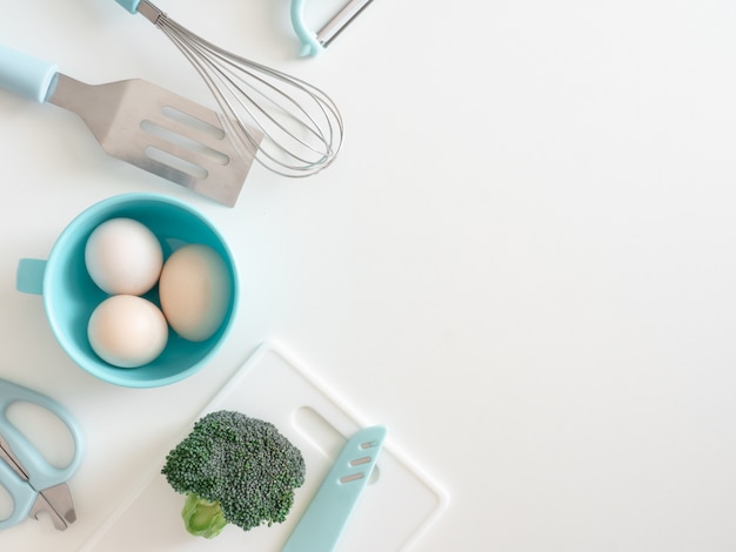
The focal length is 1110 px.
Depth estimate for the broccoli near (234, 473), please.
Looks like 654 millimeters.
Check whether the distance from the camera to the spatula slot near (184, 142) is below 990 millimeters. (Y/N)
Y.
Estimate the distance between the camera and the spot at (352, 39).
Maybe 692 millimeters.
Please tell me the depth of the white egg near (195, 291) as seen from the camera.
The depth is 646 millimeters.
Report the point-to-point distance between the cutting board handle hole near (325, 436) and the white egg near (195, 291).
~133 millimeters
Give the 3D distance separating the spot at (570, 89) and the broccoli near (234, 473).
319 millimeters or so.
In this photo, does the cutting board handle hole near (325, 436) lie less than 400 millimeters from the point the shot was taken from? (Y/N)
N.
Please tell me the depth of the spot at (570, 89) as seen from the camera.
Roughly 709 millimeters.
